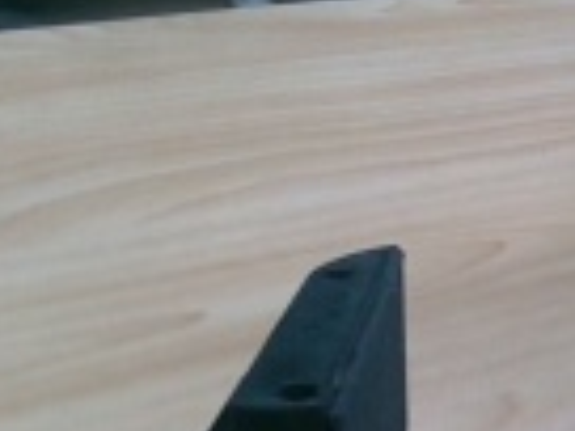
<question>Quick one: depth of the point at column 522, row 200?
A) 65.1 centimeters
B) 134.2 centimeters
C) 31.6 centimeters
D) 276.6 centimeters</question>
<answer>C) 31.6 centimeters</answer>
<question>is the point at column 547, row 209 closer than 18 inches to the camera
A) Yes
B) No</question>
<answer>A) Yes</answer>
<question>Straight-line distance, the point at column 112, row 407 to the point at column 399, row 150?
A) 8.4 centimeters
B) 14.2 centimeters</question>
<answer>B) 14.2 centimeters</answer>
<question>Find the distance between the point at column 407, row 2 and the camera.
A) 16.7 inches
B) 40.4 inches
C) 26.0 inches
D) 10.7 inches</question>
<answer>A) 16.7 inches</answer>
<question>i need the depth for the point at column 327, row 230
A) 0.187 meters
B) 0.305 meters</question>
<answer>B) 0.305 meters</answer>
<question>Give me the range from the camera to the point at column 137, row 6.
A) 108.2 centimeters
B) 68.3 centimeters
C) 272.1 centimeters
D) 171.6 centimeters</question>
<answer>D) 171.6 centimeters</answer>
